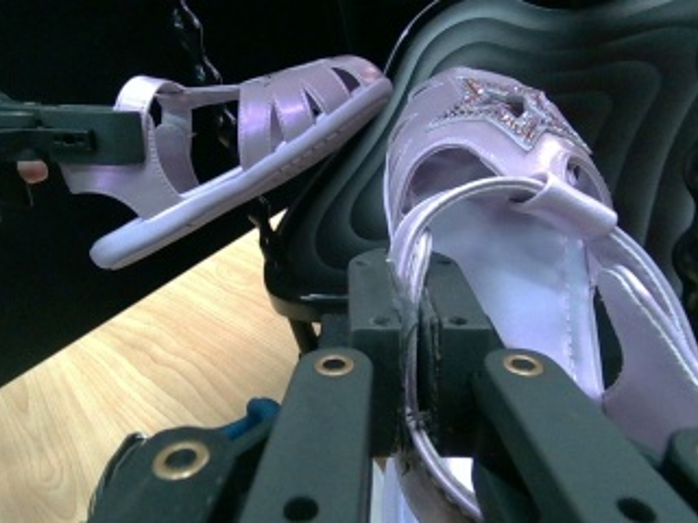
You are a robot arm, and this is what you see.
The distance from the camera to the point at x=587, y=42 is 289 millimetres.
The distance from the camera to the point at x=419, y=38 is 383 millimetres.
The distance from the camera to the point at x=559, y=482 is 50 millimetres.
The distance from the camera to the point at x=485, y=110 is 126 millimetres.
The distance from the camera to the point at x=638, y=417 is 92 millimetres.
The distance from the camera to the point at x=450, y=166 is 127 millimetres.
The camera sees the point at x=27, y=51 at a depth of 906 millimetres.
